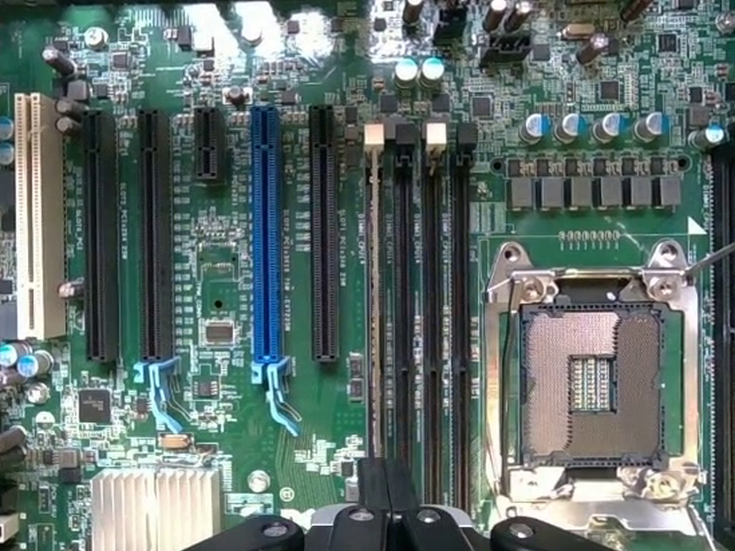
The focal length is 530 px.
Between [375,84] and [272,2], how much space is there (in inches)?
1.96

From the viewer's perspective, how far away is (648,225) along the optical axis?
195 mm

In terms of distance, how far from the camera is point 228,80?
0.193 metres

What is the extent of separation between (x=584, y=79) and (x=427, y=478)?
0.156 m

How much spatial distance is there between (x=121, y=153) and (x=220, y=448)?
0.382 ft

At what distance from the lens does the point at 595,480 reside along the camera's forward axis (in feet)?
0.626

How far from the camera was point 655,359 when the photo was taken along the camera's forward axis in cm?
19.4

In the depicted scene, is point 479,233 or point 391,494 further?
point 479,233

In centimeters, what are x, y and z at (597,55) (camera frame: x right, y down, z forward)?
(8.1, -7.7, 18.8)

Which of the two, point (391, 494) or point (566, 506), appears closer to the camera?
point (391, 494)

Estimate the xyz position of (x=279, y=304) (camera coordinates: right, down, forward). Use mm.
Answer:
(-32, 10, 190)

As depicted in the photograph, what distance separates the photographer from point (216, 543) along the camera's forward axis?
0.085 m

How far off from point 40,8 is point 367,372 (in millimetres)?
183

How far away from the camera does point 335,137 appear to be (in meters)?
0.189

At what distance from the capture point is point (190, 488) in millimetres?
186

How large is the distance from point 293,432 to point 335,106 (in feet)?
0.385

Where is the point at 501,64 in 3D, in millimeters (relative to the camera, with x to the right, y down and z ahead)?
(49, -77, 195)

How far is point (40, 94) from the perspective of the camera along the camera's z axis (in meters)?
0.177

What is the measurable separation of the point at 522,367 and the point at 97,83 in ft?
0.621

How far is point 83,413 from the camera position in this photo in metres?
0.191
